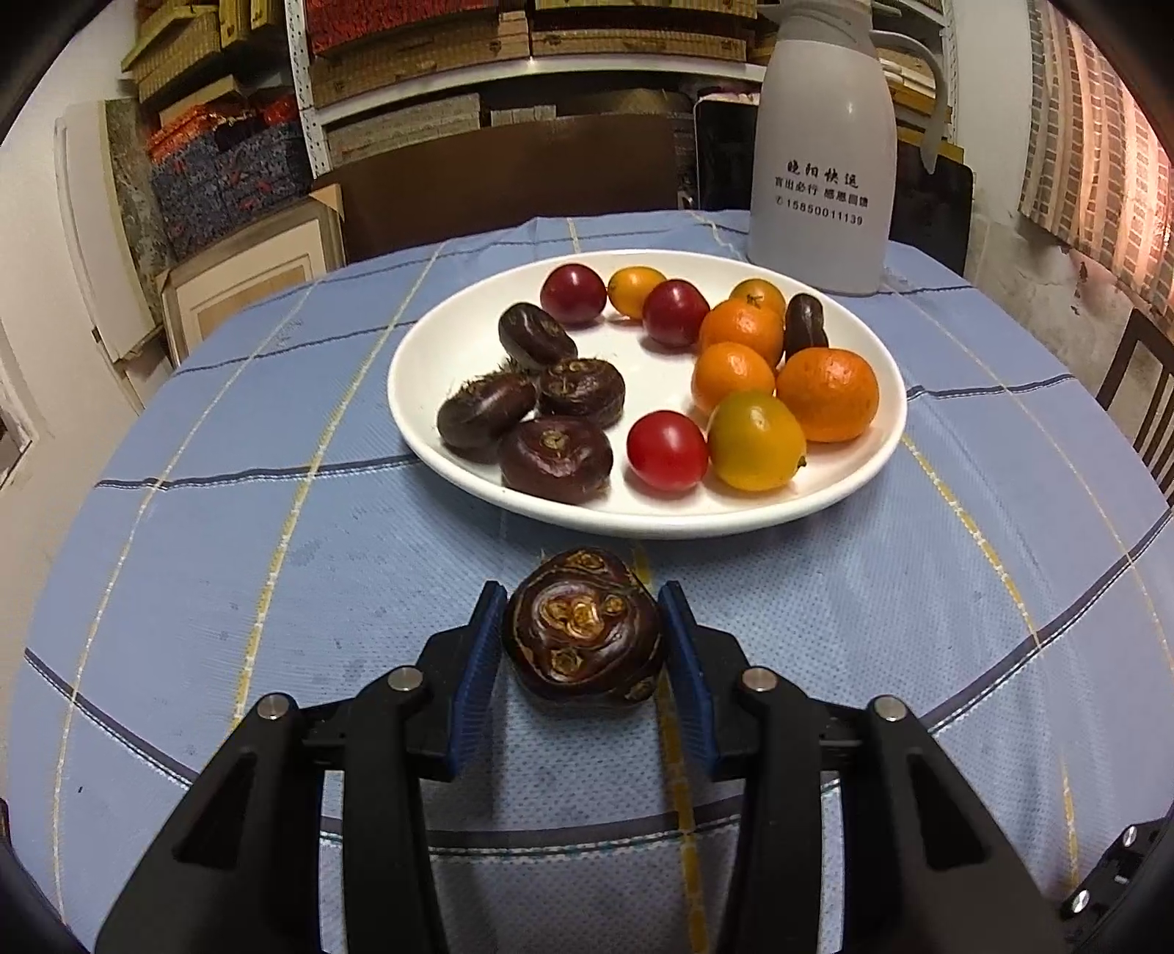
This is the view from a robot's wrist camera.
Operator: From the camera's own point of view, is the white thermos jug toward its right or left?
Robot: right
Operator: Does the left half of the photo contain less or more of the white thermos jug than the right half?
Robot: less
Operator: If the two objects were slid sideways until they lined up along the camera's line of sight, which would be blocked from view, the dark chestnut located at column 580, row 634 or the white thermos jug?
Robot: the white thermos jug
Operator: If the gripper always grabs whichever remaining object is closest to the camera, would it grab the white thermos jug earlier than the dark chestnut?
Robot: no
